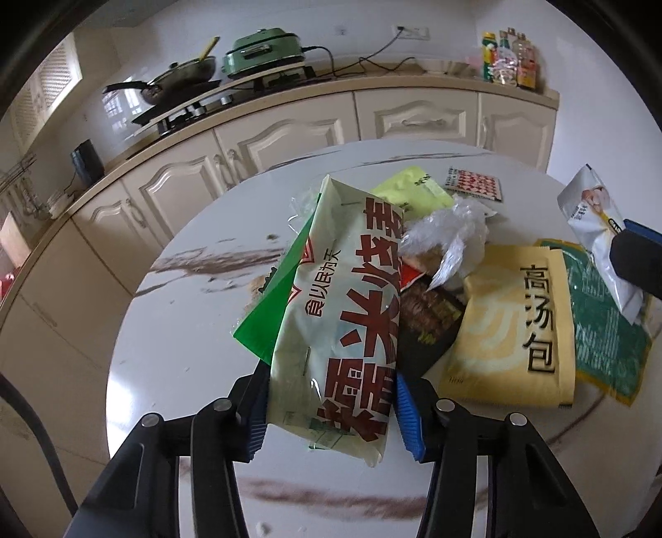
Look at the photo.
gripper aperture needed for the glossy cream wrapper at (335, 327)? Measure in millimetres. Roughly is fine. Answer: 50 mm
